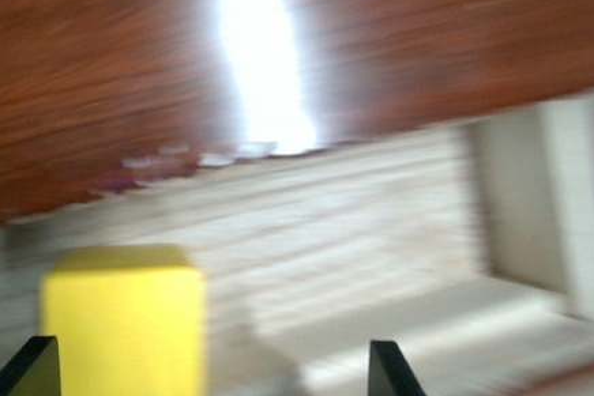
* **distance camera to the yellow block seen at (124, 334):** 158 millimetres
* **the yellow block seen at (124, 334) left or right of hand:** Left
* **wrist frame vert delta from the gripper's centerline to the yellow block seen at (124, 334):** Up by 9 millimetres
